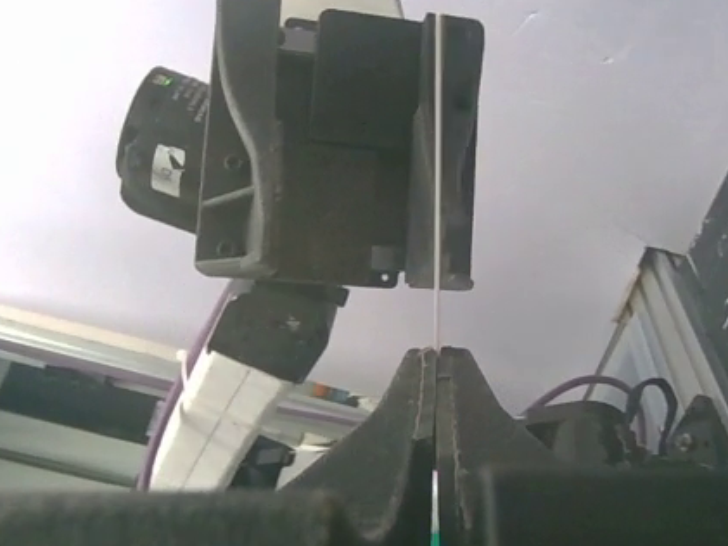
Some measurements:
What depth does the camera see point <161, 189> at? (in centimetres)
35.7
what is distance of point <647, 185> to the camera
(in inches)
28.4
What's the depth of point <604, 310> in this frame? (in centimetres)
80.2
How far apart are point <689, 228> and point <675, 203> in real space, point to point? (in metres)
0.035
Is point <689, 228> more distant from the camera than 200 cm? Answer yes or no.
No
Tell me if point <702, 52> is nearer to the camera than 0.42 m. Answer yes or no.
No
